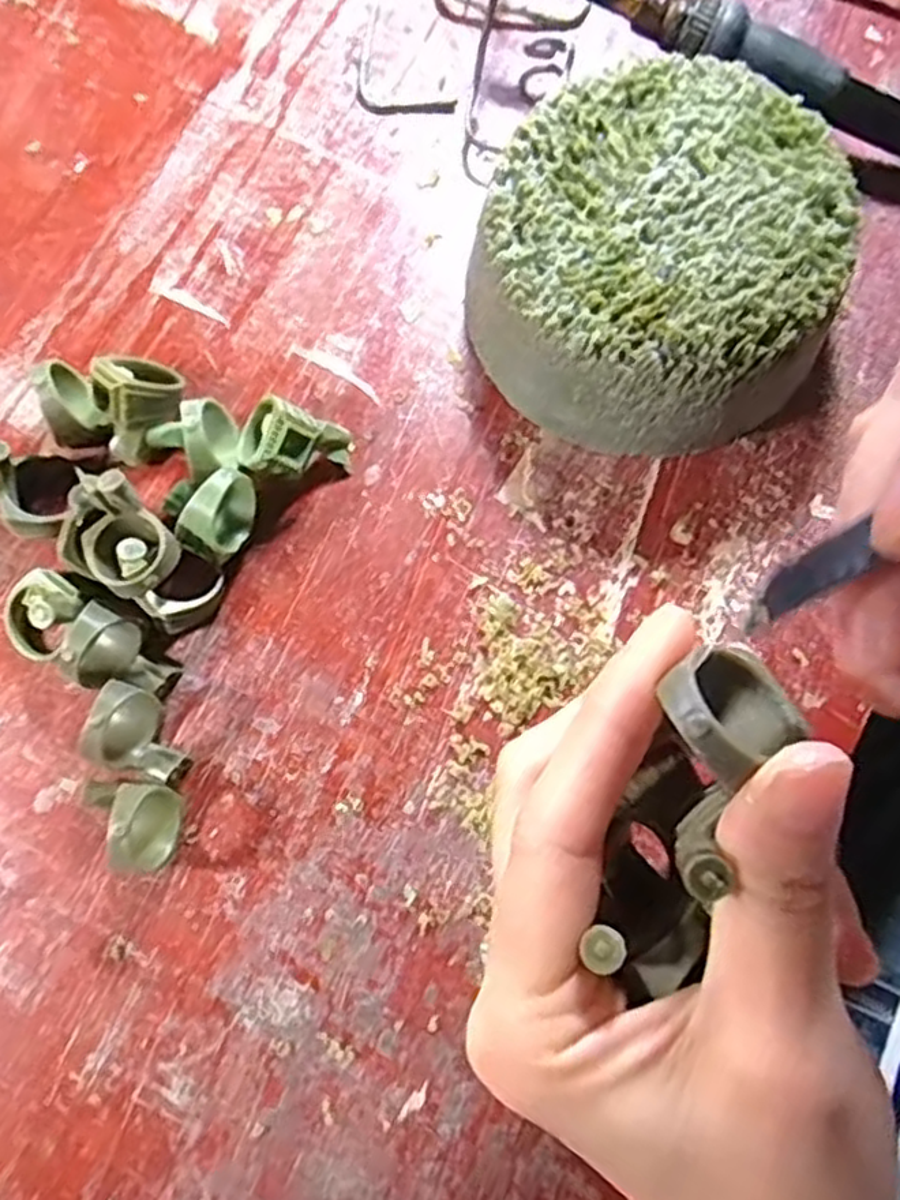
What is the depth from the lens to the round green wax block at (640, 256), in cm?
25.0
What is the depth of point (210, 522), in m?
0.237
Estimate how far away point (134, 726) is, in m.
0.218
